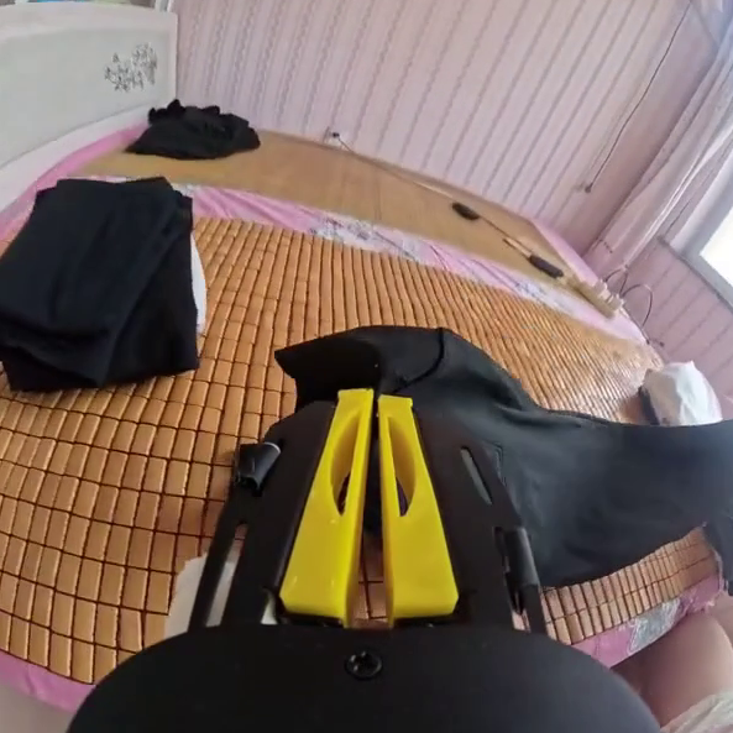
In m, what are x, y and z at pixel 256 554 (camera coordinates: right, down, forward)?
(-0.024, 0.039, 0.065)

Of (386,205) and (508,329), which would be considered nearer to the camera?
(508,329)

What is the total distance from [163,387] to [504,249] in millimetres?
1235

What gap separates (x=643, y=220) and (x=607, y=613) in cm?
207.4

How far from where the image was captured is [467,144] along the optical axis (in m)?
1.584

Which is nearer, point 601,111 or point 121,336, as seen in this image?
point 121,336

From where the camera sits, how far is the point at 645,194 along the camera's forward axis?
1458 mm

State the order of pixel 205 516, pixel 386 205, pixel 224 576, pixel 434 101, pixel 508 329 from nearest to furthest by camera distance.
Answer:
1. pixel 224 576
2. pixel 205 516
3. pixel 508 329
4. pixel 386 205
5. pixel 434 101

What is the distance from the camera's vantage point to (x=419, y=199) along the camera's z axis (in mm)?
1296

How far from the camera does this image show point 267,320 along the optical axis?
0.542m

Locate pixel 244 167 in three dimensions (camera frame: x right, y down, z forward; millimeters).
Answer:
(-406, -663, 1017)

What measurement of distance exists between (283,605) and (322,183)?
1.237 m

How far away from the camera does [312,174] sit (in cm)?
113.1

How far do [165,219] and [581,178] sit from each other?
7.181 feet

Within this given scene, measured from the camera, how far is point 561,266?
1.374 meters

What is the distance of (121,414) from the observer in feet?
1.159

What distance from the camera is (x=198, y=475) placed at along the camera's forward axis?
1.112ft

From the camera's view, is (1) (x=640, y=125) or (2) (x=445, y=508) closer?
(2) (x=445, y=508)

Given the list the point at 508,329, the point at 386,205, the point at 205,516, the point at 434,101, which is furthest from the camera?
the point at 434,101

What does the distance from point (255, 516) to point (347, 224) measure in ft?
3.083

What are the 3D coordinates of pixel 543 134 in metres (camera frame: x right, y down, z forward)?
(0.938, -1.272, 1.503)

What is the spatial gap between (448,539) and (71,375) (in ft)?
1.312

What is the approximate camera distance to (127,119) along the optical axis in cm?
96.7
